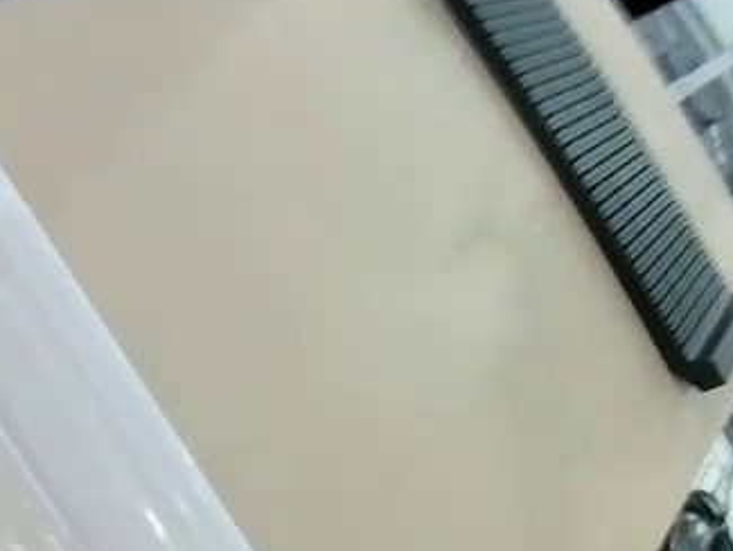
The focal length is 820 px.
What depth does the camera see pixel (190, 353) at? About 445 millimeters
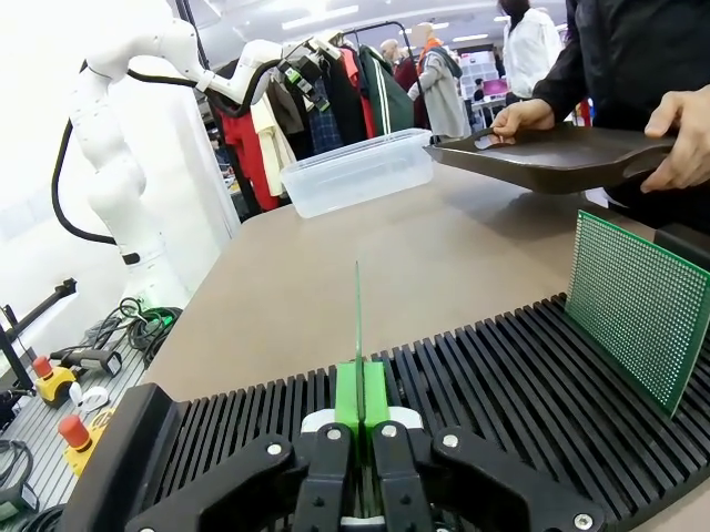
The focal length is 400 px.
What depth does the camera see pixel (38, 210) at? About 1724 millimeters
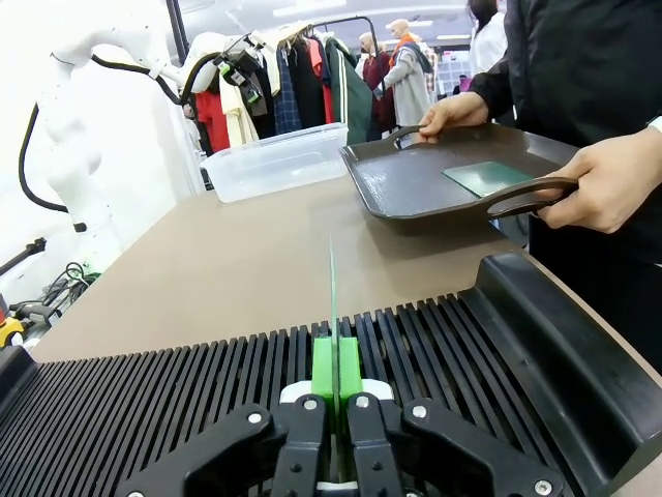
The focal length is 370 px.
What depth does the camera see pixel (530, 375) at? About 174 millimeters
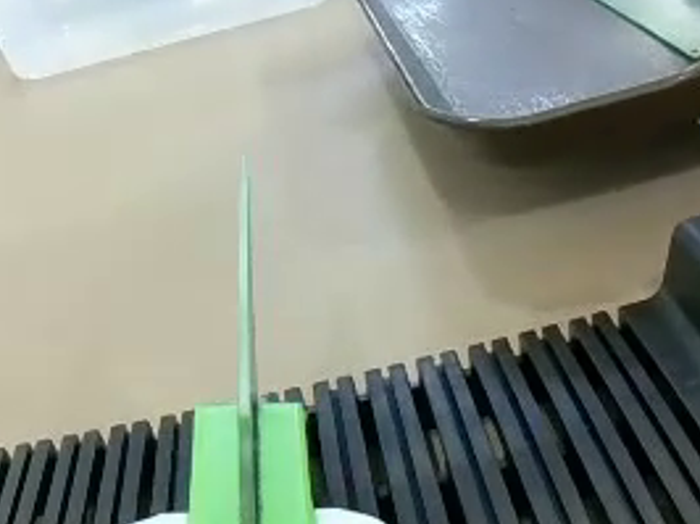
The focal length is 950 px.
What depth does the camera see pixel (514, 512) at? About 223 millimeters
